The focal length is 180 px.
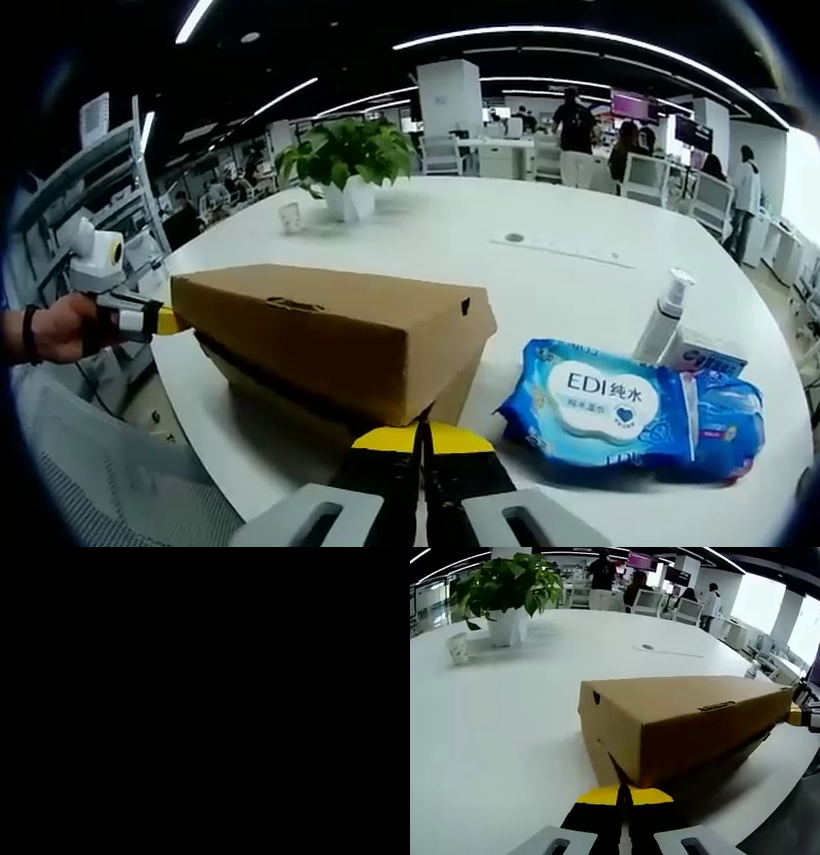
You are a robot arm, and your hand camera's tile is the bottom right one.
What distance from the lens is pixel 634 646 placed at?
1.926 feet

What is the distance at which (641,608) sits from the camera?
253.1cm

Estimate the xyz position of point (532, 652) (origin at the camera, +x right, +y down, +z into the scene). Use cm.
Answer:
(-23.6, -13.8, 46.0)

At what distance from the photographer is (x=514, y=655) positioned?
17.20 inches

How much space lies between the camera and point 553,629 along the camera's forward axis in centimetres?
63.3

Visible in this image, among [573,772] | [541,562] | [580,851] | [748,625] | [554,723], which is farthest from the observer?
[748,625]

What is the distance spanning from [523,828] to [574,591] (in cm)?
328.6

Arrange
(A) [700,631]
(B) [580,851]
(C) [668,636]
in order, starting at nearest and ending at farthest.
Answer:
(B) [580,851], (C) [668,636], (A) [700,631]

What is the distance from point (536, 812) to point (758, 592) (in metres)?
6.023

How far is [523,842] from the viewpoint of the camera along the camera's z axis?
0.132 meters

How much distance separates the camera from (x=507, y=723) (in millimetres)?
258

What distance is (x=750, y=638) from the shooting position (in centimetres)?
363.4

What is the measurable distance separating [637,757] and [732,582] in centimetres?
647.8

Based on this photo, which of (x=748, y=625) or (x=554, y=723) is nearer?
(x=554, y=723)

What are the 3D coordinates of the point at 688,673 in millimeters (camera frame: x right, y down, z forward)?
(219, -85, 499)

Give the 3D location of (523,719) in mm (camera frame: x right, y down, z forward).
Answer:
(-155, 30, 272)

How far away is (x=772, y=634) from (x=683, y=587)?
269.4 centimetres

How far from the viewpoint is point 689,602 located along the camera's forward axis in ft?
8.484

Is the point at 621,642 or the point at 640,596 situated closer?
the point at 621,642

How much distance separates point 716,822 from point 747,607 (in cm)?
581.9

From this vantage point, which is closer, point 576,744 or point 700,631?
point 576,744

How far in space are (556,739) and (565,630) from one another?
1.677 ft

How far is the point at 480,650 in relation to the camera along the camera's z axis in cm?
44.7
